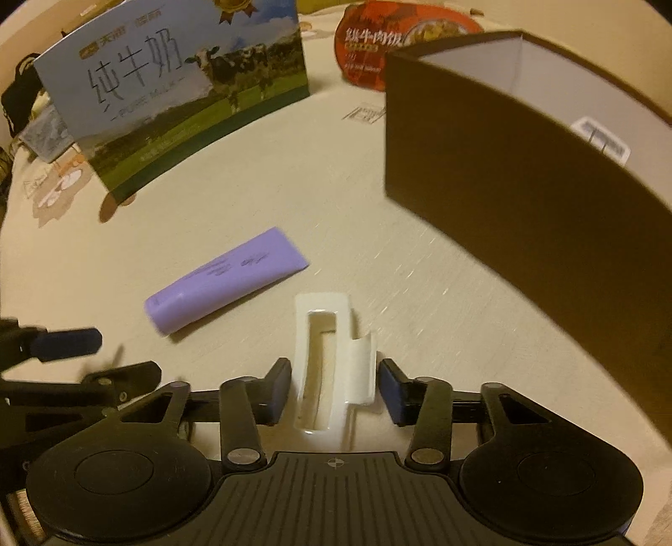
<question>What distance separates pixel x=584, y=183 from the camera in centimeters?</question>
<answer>Roughly 10.0cm from the viewpoint.</answer>
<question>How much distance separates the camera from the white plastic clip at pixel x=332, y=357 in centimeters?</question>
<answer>Around 14.6cm.</answer>
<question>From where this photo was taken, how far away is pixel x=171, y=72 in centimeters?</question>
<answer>Roughly 21.9cm.</answer>
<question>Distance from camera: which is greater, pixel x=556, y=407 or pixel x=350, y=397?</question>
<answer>That would be pixel x=556, y=407.</answer>
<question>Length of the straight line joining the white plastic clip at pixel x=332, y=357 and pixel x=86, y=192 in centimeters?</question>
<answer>Roughly 40.7cm in a straight line.</answer>
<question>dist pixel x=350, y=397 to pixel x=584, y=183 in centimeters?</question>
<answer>14.1cm</answer>
